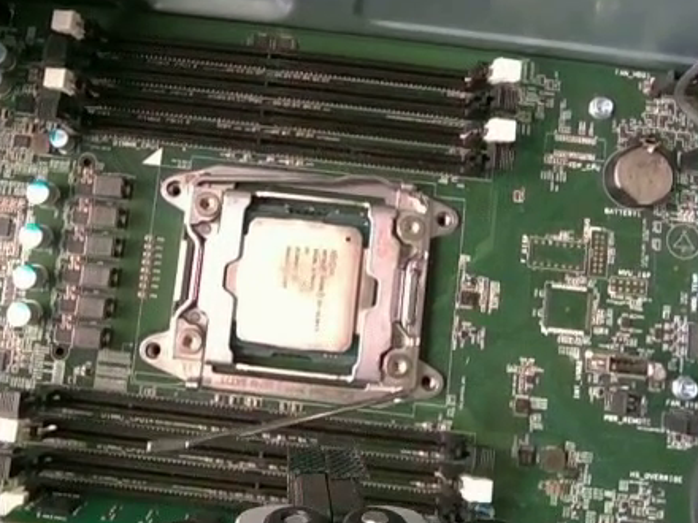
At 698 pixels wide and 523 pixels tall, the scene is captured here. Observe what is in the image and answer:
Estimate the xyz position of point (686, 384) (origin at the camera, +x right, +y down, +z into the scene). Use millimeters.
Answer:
(114, 41, 226)

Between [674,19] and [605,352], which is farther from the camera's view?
[605,352]

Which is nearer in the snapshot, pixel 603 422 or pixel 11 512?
pixel 11 512

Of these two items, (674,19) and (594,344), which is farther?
(594,344)

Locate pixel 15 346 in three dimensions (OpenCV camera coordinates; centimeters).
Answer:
(-11.4, 2.9, 20.6)

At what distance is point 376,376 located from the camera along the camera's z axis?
0.688ft

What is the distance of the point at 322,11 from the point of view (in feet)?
0.686

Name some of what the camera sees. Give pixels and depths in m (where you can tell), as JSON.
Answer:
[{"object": "memory-slot latches", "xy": [476, 487], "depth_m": 0.200}, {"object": "cpu cover", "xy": [205, 268], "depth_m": 0.208}, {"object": "thin wire lever", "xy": [291, 420]}]

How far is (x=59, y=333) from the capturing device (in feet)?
0.678

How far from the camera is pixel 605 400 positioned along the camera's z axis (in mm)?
225

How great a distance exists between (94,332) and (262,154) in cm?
8.3

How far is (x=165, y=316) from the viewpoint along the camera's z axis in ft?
0.692

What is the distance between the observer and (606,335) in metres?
0.226

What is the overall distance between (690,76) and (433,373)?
5.05 inches

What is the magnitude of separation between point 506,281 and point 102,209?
14.1 cm

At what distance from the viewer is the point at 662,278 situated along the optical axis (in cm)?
22.9

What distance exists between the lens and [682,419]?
8.79 inches

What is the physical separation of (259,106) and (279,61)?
18 mm
